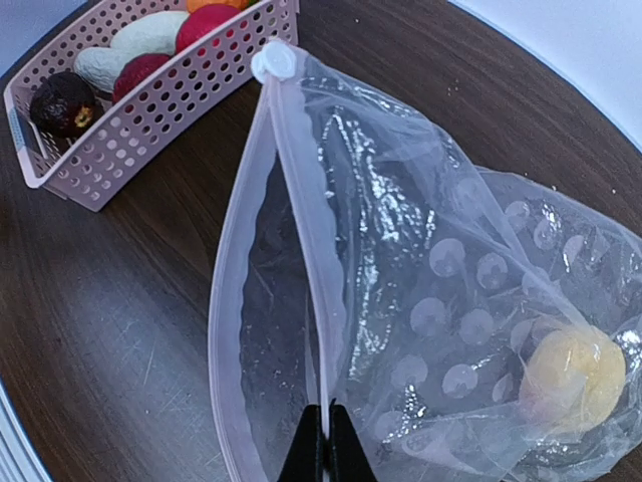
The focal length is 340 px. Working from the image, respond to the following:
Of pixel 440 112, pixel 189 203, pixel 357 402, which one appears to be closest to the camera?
pixel 357 402

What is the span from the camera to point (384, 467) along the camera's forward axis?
20.1 centimetres

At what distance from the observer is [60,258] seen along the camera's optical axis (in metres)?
0.260

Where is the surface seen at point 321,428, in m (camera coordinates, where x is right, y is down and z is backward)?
(-0.001, 0.049, -0.078)

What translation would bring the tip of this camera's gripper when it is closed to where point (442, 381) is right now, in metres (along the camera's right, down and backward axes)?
(0.083, 0.049, -0.131)

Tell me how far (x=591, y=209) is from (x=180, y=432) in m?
0.407

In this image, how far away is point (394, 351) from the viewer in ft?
0.758

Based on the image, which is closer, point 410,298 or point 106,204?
point 410,298

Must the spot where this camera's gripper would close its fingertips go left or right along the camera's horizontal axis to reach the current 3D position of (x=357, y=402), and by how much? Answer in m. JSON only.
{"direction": "right", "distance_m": 0.020}

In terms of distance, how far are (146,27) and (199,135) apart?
0.501 feet

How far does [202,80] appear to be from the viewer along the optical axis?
262mm

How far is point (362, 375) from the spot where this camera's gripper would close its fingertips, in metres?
0.140

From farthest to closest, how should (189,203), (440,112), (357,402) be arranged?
(440,112)
(189,203)
(357,402)

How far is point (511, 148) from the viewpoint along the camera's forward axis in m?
0.278

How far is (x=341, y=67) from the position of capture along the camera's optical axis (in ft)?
1.025

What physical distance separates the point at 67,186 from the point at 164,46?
0.181 m

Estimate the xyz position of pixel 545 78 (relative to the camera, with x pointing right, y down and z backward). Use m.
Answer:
(0.256, -0.186, -0.309)

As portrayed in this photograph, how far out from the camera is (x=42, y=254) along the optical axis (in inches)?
10.34

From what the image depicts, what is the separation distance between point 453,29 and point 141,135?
1.175 ft

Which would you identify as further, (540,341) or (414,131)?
(414,131)

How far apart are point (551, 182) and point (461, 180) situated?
0.096 meters

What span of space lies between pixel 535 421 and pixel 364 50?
1.248 ft

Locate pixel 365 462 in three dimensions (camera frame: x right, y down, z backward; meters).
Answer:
(0.009, 0.049, -0.063)

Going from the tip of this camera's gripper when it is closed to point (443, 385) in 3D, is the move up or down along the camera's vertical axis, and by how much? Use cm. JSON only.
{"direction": "down", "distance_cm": 5.2}

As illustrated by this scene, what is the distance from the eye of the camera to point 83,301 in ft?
0.809

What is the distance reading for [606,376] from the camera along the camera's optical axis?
20.1 cm

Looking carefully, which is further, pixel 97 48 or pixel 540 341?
pixel 97 48
